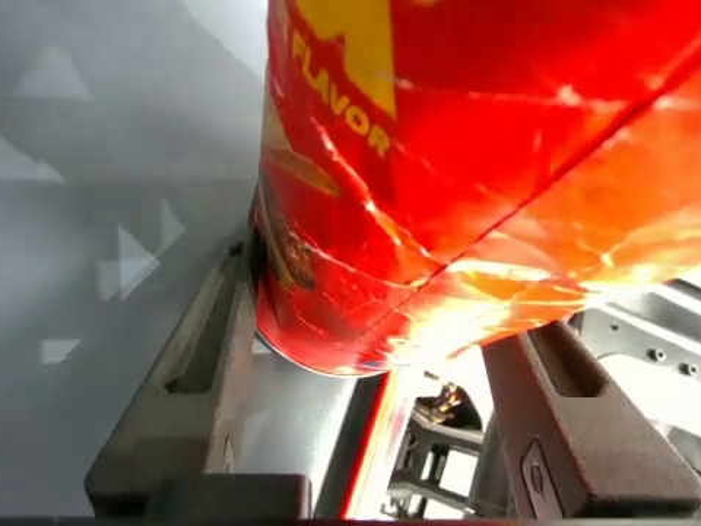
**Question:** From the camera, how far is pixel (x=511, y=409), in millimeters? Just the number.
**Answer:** 92

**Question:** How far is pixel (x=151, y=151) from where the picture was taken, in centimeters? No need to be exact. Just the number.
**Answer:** 15

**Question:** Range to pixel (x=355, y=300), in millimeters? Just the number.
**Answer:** 78

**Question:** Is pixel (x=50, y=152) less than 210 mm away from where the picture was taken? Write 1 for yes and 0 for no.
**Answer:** 1

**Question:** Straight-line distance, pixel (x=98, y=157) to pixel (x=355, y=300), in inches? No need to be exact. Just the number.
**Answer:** 4

